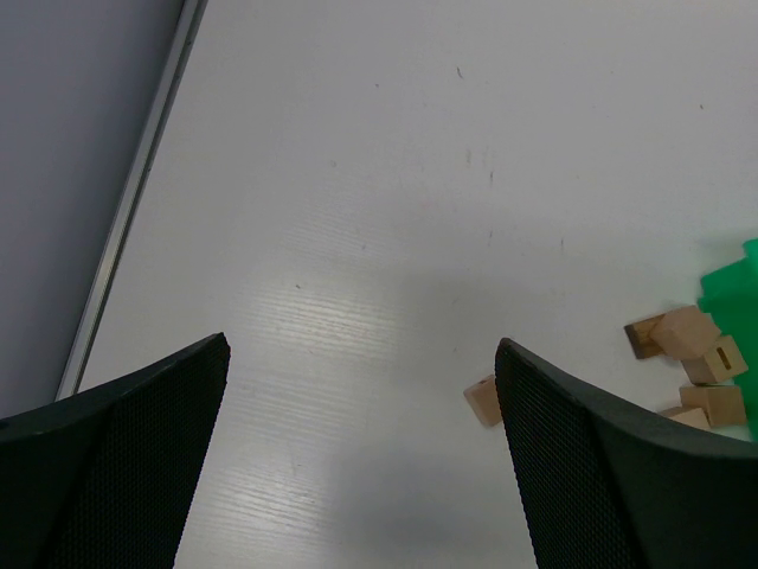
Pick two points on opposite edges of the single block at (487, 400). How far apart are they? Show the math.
Physical span ≈ 3.3 cm
Opposite edges: (477, 383), (499, 421)
Span in the image = √((499 - 477)² + (421 - 383)²) = 44 px
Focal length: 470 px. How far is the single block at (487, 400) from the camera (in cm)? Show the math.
Distance from the camera = focal length · physical span / span in the image = 470 · 3.3 / 44 = 35.2 cm
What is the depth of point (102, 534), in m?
0.083
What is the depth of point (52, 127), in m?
0.356
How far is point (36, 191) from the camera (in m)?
0.353
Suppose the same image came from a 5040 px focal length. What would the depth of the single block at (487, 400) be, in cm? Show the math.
Distance from the camera = focal length · physical span / span in the image = 5040 · 3.3 / 44 = 378.0 cm
